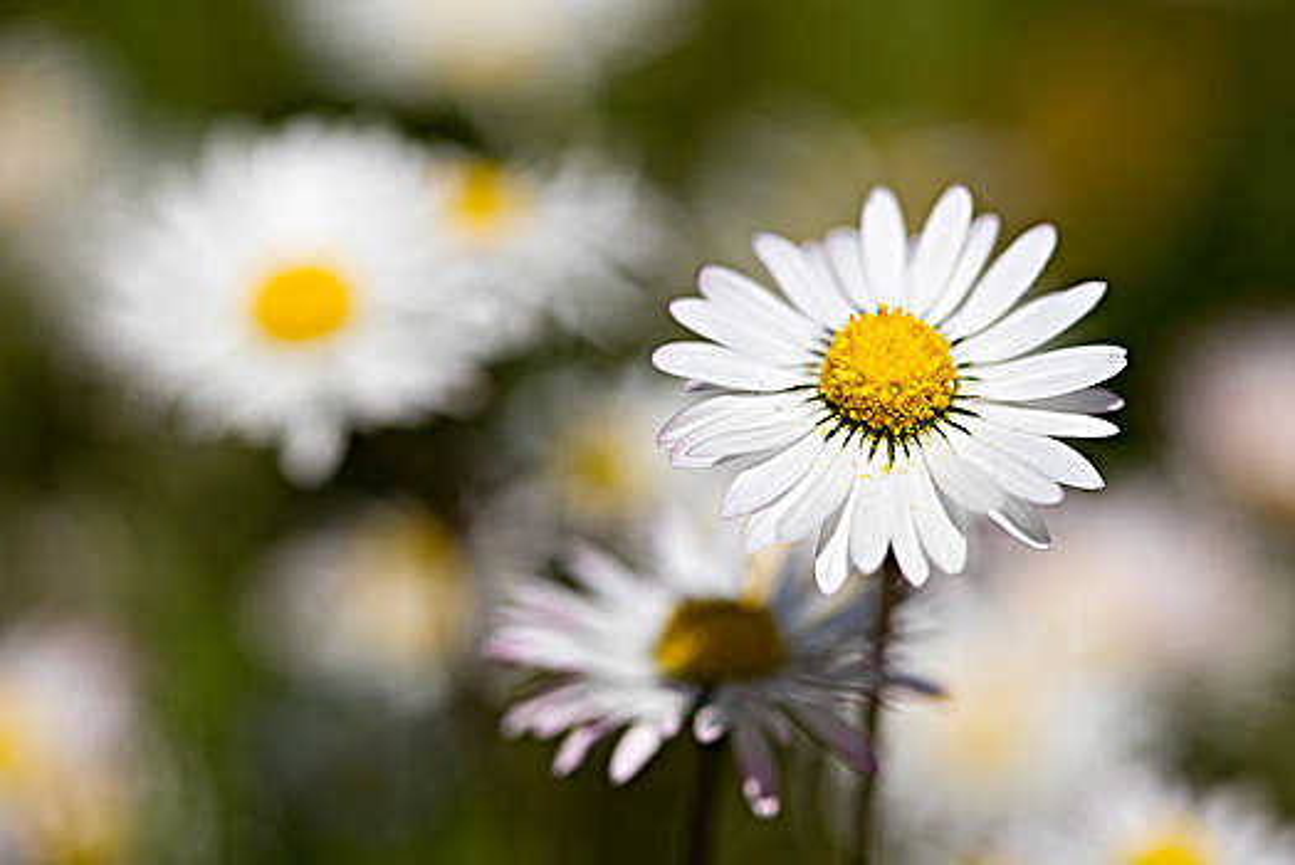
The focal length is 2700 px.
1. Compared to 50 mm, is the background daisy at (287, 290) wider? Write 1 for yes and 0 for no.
0
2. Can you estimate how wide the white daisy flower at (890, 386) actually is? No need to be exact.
22 mm
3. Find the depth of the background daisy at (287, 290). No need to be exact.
188 mm
